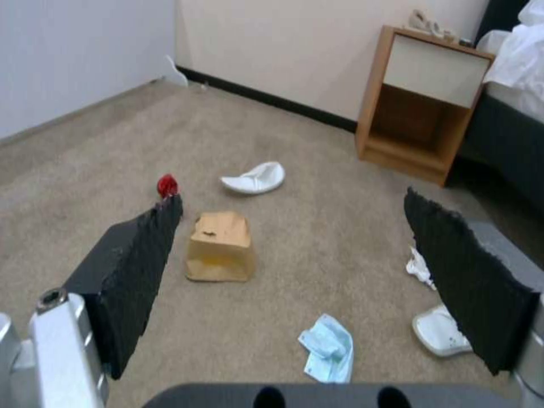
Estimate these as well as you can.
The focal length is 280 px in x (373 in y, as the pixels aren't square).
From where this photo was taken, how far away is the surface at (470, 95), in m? 1.109 meters.
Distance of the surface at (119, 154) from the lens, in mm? 920 millimeters.
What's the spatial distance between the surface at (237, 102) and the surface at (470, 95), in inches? 42.9 inches.
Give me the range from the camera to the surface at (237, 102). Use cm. 154.1 centimeters.
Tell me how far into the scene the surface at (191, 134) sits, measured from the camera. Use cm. 113.6 centimeters.
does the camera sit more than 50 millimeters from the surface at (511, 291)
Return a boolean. True
